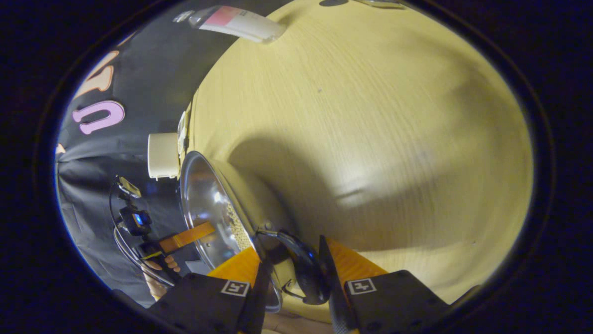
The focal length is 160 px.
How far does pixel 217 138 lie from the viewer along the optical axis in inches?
11.77

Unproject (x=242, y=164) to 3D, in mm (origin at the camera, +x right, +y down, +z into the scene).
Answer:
(-84, -5, 239)

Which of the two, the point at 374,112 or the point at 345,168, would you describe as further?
the point at 345,168

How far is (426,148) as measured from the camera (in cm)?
9.1

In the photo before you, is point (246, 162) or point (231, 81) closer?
point (246, 162)

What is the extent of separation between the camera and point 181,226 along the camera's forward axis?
2.483 feet

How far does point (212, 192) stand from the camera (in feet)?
0.82

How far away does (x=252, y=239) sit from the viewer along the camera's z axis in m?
0.09

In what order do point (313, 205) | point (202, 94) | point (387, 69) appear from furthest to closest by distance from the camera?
point (202, 94) → point (313, 205) → point (387, 69)

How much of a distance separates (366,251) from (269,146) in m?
0.18

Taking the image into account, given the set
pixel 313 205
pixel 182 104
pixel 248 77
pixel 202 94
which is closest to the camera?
pixel 313 205

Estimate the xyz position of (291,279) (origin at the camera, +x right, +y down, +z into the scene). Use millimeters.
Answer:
(-4, 106, 102)

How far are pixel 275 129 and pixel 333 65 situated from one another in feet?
0.36

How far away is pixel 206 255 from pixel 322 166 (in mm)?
309

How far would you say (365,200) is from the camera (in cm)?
12.6

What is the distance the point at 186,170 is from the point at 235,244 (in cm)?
17.2

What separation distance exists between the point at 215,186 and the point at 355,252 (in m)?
0.24

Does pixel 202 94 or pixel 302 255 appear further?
pixel 202 94

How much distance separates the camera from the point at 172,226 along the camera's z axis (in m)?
0.72

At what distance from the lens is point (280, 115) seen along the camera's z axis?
18.2cm

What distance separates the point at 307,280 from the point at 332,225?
0.07 metres

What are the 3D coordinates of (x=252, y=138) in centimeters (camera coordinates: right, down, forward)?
(-6.3, -4.7, 21.9)

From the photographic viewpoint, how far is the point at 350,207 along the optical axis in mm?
135
